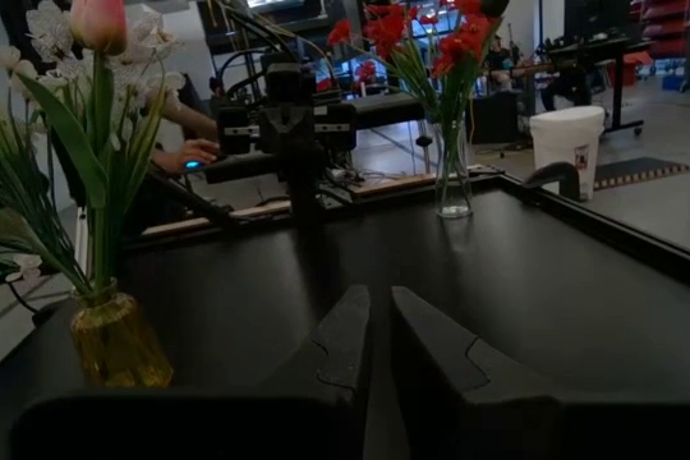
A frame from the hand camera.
> What left-right shift would put the TCP in line with the yellow vase at 124,359, in cm?
19.2 cm to the left
> Operator question: is the long leaf at 61,119 on the right of the gripper?
no
> What's the remaining forward stroke to the yellow vase at 124,359, in cm?
18.5 cm
> Along the approach direction, how far is the long leaf at 61,119 past the fingertips, in cm?
18.5 cm
